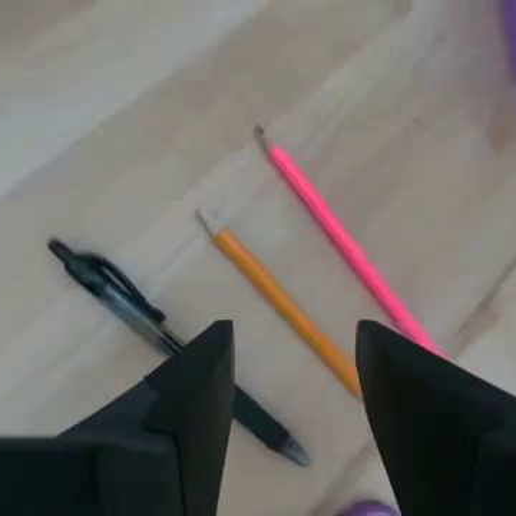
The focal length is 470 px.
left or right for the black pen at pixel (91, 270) Left.
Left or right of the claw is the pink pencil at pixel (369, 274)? Right.
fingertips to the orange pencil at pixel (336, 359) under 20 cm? Yes.
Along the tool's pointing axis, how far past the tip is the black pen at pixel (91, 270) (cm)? 7 cm.
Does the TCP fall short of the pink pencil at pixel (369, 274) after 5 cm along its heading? Yes.
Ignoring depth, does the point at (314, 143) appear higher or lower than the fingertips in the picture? Higher.
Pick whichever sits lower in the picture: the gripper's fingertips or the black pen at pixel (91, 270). The gripper's fingertips.
